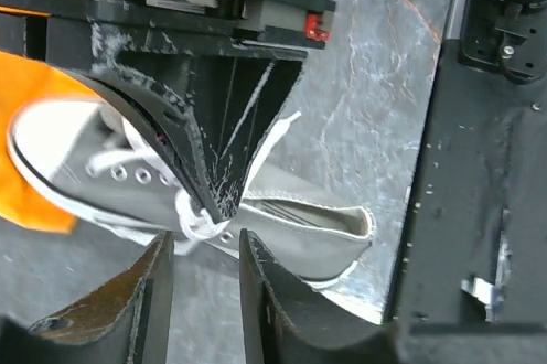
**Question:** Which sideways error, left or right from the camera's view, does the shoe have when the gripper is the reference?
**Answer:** left

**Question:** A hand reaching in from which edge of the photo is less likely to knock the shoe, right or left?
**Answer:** right

